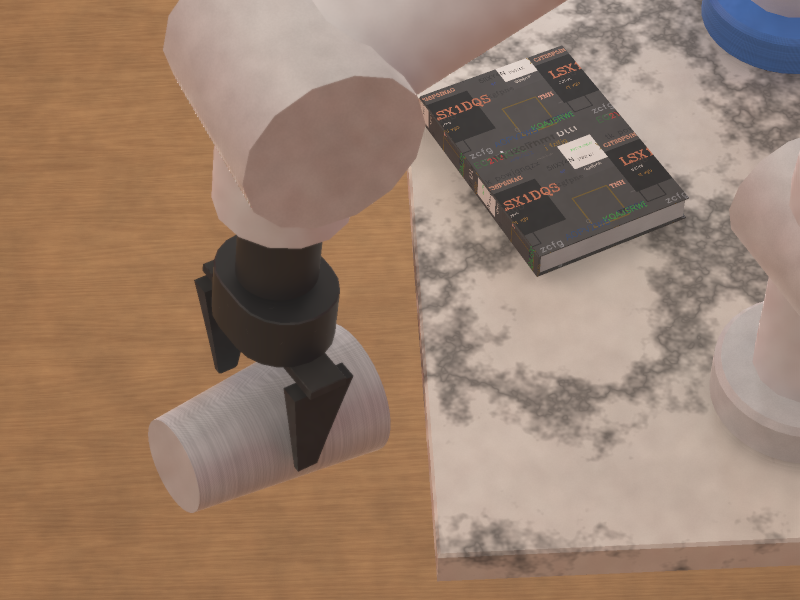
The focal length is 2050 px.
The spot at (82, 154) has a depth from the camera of 247 centimetres.
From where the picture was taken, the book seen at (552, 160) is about 144 centimetres away.
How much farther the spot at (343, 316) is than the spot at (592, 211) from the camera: 89 centimetres.
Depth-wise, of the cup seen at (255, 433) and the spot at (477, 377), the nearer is the cup seen at (255, 433).
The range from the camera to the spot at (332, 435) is 108 centimetres.
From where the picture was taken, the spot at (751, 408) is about 128 centimetres away.
